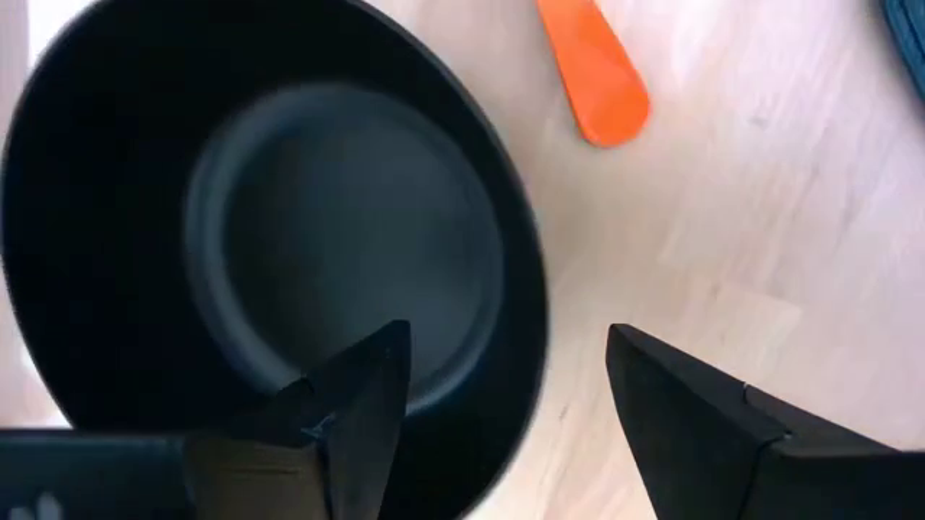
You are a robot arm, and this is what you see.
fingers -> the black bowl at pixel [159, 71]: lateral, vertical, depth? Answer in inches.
4 left, 2 up, 2 forward
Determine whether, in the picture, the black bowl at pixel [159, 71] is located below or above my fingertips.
above
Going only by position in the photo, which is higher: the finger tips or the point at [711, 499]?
the finger tips
